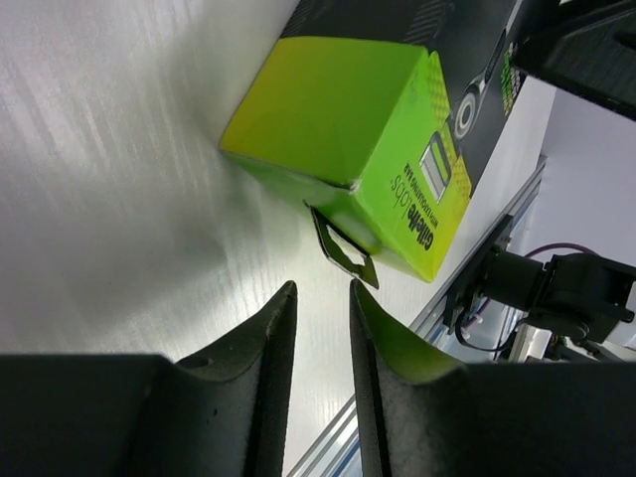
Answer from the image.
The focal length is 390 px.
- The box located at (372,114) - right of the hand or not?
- Yes.
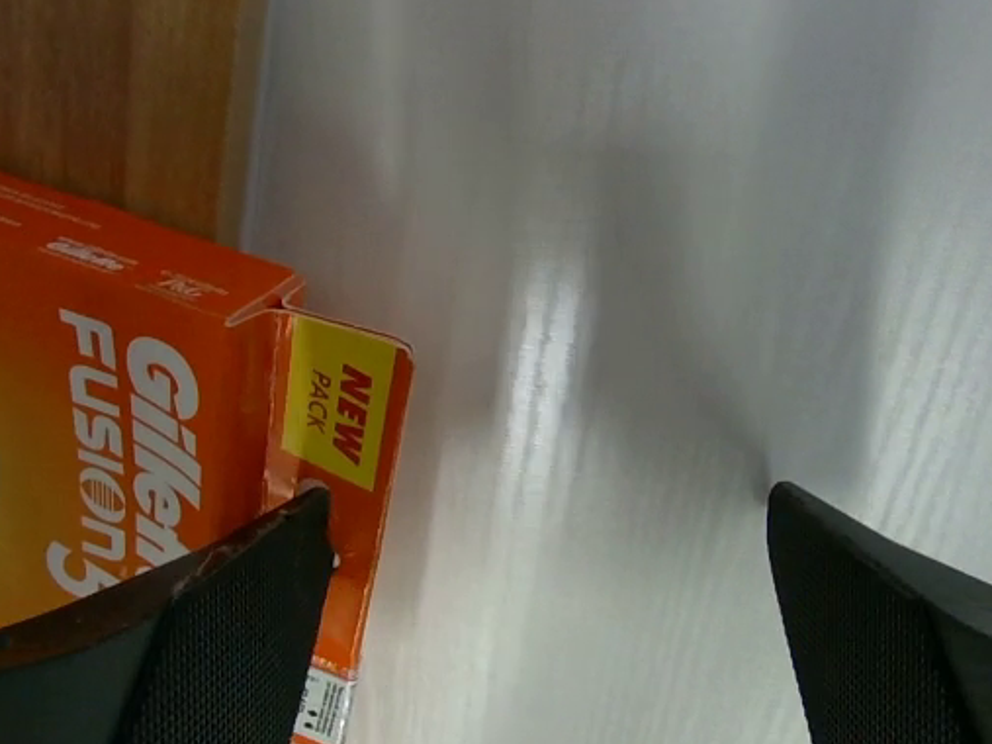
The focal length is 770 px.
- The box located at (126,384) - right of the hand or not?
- No.
